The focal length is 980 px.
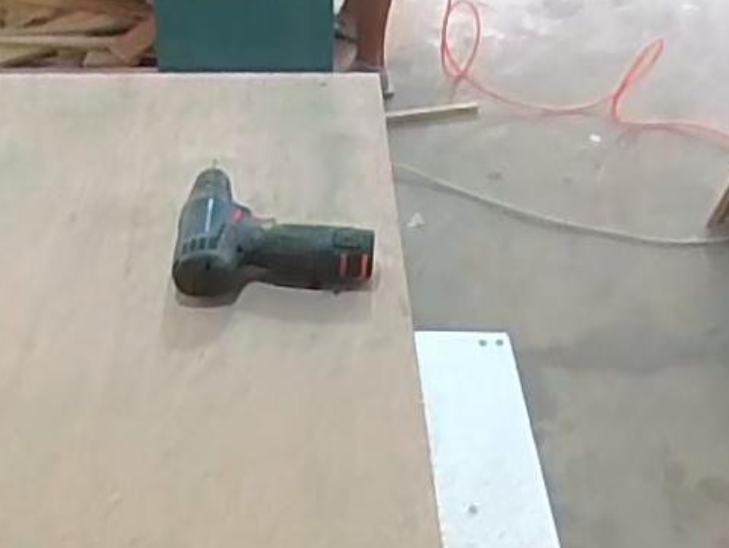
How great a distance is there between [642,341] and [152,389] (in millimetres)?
1400

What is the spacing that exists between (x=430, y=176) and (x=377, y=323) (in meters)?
1.537

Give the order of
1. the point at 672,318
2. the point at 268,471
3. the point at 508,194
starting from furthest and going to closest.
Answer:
the point at 508,194, the point at 672,318, the point at 268,471

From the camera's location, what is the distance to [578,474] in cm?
175.6

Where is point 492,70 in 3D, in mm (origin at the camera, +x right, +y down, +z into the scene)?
(348, -559, 2727)

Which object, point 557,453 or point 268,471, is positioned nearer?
point 268,471

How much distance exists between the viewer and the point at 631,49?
278.0cm

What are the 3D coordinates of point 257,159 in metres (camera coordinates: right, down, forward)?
(-0.116, -0.124, 1.055)

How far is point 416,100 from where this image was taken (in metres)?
2.639

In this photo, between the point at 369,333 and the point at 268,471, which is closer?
the point at 268,471

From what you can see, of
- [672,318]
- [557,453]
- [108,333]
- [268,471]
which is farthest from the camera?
[672,318]

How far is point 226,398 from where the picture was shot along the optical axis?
0.808m

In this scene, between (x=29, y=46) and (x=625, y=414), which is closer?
(x=625, y=414)

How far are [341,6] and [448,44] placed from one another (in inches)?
12.62

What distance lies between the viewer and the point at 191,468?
0.754 meters

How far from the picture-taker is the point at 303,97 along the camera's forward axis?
1170mm

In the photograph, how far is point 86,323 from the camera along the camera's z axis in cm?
87.0

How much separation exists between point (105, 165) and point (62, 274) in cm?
17.1

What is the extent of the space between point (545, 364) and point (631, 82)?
3.311ft

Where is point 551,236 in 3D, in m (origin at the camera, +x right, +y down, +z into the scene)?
(0.414, -0.084, 2.245)

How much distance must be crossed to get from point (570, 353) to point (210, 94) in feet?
3.568

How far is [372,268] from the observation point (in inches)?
36.57

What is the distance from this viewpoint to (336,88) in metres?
1.189
